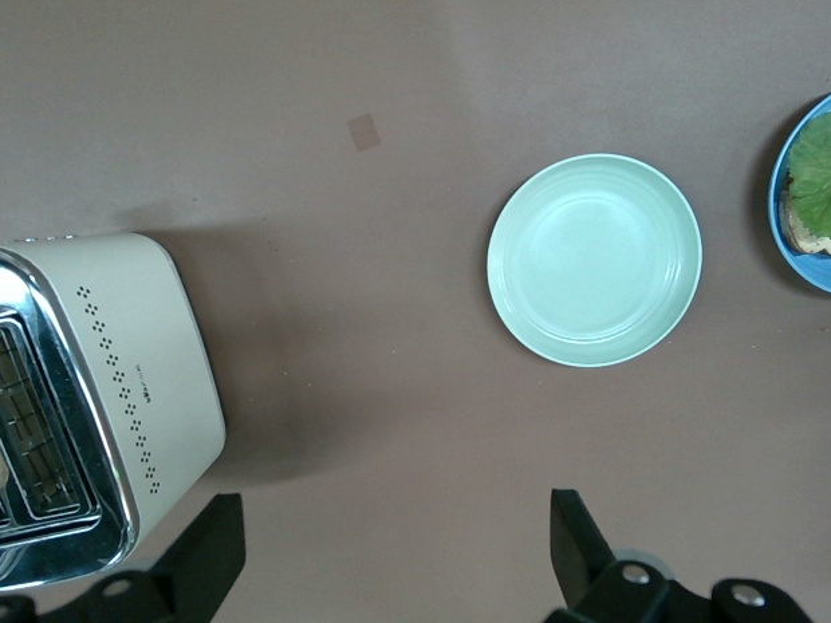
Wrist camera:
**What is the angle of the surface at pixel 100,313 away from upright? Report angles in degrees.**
1 degree

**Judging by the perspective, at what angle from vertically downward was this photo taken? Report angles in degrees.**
13 degrees

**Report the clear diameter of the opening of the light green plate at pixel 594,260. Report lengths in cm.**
19 cm

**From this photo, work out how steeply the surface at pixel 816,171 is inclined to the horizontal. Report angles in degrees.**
23 degrees

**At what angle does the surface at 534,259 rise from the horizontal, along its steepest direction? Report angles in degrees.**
2 degrees

